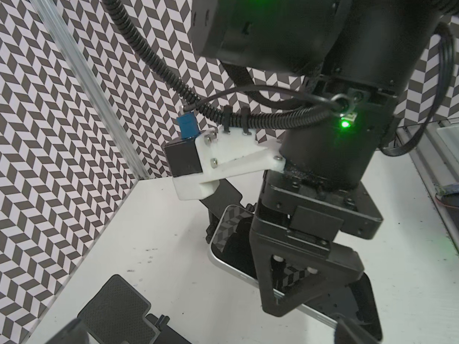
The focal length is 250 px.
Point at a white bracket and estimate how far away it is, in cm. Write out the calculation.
Pixel: (232, 155)
Endpoints: (214, 128), (230, 176)
Size in the image = sqrt((230 - 214)^2 + (176 - 128)^2) = 51 px
Physical size: about 3.6 cm
Depth = focal length * physical size / size in the image = 250 * 3.6 / 51 = 17.6 cm
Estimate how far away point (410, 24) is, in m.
0.110
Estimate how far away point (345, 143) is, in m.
0.137
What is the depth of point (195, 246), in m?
0.494
